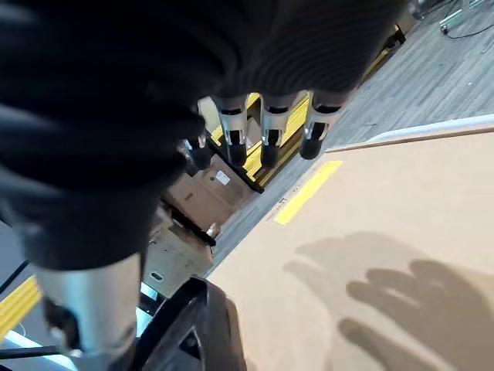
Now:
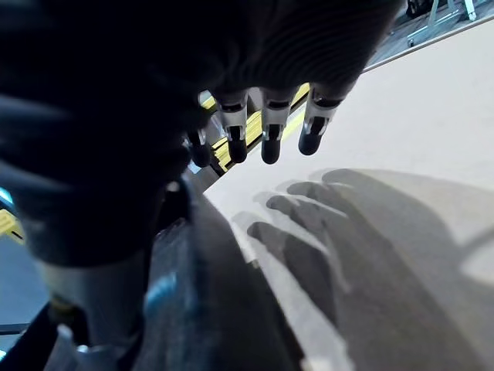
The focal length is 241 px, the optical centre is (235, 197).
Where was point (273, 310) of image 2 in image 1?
out of view
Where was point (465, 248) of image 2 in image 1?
out of view
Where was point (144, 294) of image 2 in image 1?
on the gripper
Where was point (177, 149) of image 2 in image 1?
on the gripper
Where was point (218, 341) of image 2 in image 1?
out of view
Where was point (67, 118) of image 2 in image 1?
on the gripper
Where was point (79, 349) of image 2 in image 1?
on the gripper
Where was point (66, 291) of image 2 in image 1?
on the gripper
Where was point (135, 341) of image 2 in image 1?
on the gripper
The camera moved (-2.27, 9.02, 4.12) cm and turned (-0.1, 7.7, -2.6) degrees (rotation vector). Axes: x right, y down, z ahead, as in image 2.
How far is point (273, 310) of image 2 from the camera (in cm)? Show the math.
In image 1: out of view, so can't triangulate
Depth ~ 9.8 cm
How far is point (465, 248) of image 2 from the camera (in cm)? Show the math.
In image 1: out of view, so can't triangulate
Depth ~ 7.5 cm
